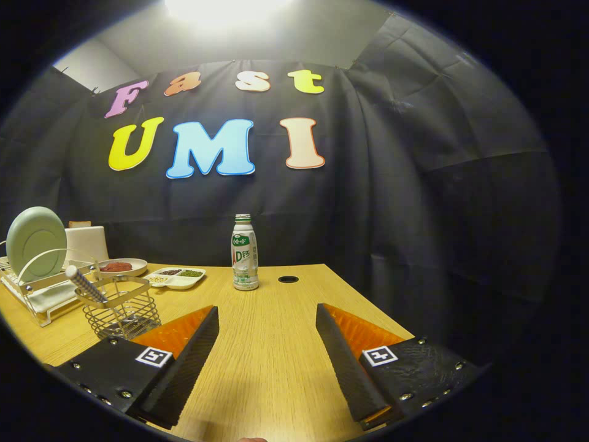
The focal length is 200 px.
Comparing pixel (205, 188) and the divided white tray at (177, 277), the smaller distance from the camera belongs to the divided white tray at (177, 277).
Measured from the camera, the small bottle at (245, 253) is 16.8 inches away.
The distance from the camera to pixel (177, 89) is 27.2 inches.
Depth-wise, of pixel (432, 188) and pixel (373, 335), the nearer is pixel (373, 335).
